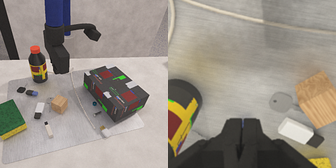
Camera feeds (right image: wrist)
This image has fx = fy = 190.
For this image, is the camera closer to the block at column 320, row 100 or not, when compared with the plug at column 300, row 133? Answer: Yes
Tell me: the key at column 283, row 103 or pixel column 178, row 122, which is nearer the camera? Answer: Pixel column 178, row 122
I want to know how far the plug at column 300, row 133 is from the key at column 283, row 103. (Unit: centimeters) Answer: 4.5 centimetres
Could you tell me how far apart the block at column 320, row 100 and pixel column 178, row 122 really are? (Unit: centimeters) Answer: 13.3 centimetres
